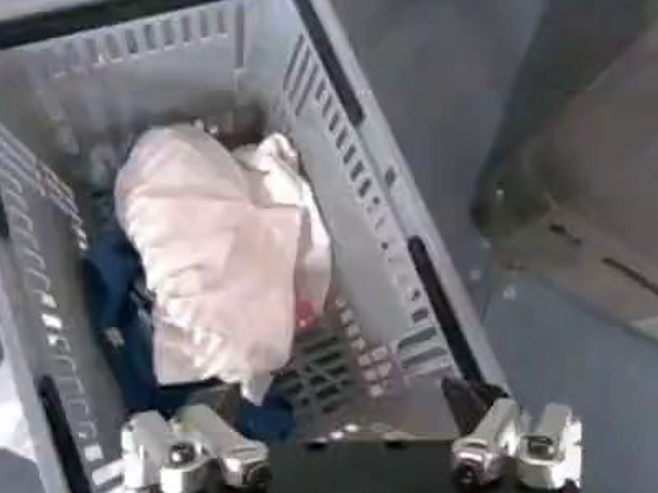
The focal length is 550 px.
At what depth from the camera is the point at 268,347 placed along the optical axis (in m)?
0.492

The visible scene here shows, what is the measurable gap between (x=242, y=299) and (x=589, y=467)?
47.0 centimetres

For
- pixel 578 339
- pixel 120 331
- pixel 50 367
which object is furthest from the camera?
pixel 578 339

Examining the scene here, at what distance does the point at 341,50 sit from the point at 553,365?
460mm

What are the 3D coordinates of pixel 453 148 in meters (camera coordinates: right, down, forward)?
(0.168, -0.132, 0.744)

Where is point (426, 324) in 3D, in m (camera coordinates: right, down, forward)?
(0.078, 0.063, 0.433)

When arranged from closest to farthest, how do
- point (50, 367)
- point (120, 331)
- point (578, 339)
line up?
point (50, 367), point (120, 331), point (578, 339)

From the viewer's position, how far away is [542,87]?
79.8cm

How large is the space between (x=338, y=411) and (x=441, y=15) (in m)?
0.587

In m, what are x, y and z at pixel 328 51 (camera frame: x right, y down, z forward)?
(-0.001, -0.168, 0.477)

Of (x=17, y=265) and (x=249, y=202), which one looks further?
(x=249, y=202)

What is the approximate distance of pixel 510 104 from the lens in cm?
78.1

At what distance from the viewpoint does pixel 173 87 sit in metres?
0.564

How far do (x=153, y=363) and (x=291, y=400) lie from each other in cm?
16.9

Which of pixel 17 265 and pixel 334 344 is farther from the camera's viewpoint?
pixel 334 344

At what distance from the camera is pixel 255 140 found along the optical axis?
667 mm

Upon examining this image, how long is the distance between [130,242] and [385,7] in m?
0.518

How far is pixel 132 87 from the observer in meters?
0.543

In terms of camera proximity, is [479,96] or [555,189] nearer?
[555,189]

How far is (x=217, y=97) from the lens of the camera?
23.86 inches

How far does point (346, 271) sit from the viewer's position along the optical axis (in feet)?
1.837

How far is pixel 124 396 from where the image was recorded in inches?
19.08

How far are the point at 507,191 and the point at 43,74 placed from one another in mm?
491
